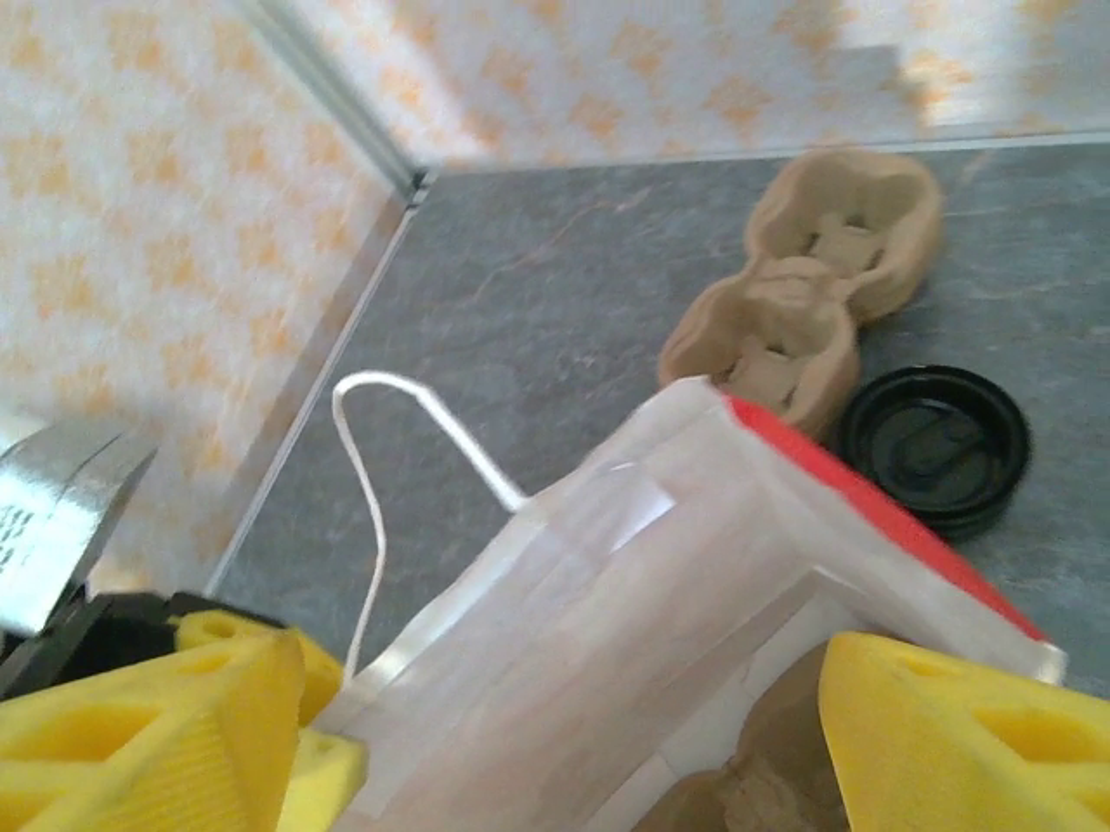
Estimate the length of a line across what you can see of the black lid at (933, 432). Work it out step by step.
Actual size ~ 8.8 cm
Edge pixels: (869, 383), (1010, 493)
Size in the image = sqrt((1010 - 869)**2 + (493 - 383)**2) = 179 px
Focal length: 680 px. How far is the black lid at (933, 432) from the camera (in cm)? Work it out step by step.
Depth = focal length * actual size / size in the image = 680 * 8.8 / 179 = 33.4 cm
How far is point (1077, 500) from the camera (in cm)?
36.9
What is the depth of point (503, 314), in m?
0.634
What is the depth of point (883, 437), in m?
0.381
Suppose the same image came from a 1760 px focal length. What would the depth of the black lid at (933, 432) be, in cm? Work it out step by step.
Depth = focal length * actual size / size in the image = 1760 * 8.8 / 179 = 86.5 cm
